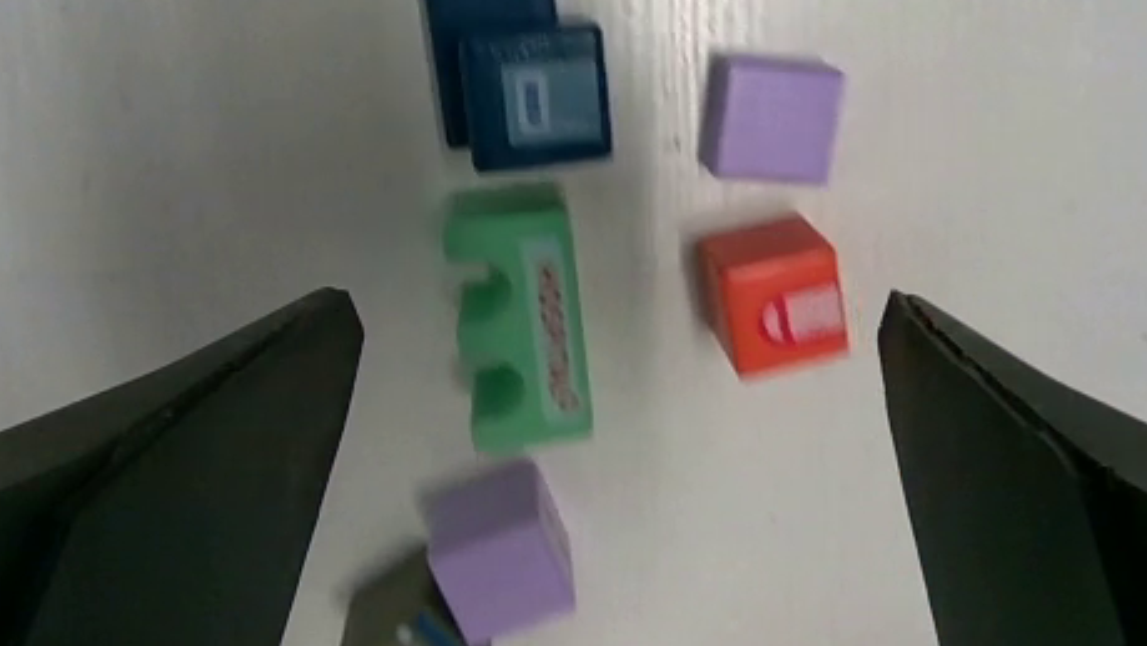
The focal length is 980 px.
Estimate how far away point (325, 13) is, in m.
0.233
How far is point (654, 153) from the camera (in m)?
0.256
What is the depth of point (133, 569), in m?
0.087
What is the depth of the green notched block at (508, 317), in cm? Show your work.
Real span ~ 2.9 cm
Opposite edges: (456, 325), (580, 308)
Span in pixels = sqrt((580 - 456)**2 + (325 - 308)**2) = 125 px
Depth = focal length * real span / span in pixels = 980 * 2.9 / 125 = 22.7 cm
